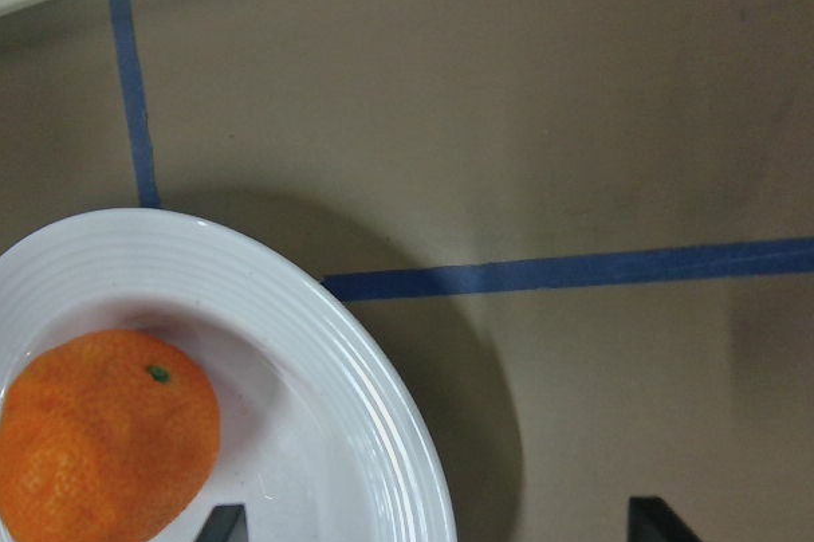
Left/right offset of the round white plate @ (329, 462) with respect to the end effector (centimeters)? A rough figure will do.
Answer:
From here, 3 cm left.
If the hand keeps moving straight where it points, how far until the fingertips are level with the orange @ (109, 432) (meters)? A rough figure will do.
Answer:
That'd be 0.02 m.
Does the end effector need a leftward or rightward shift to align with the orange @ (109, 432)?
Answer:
Hmm, left.
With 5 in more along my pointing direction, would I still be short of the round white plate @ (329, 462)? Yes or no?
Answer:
no
